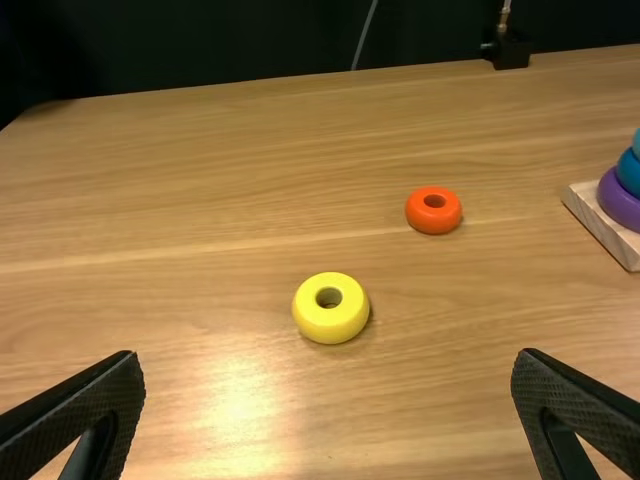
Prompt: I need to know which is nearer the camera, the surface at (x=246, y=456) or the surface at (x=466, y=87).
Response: the surface at (x=246, y=456)

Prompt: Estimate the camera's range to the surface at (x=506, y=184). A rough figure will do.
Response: 0.35 m

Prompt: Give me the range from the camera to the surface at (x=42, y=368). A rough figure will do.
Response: 0.24 m

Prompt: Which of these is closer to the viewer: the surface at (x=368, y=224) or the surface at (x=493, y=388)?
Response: the surface at (x=493, y=388)

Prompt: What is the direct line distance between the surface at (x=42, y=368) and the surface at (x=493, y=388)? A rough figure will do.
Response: 0.27 m

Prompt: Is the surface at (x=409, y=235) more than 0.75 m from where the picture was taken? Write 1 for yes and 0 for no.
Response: 0

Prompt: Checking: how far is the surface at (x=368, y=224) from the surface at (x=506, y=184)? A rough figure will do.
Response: 0.13 m

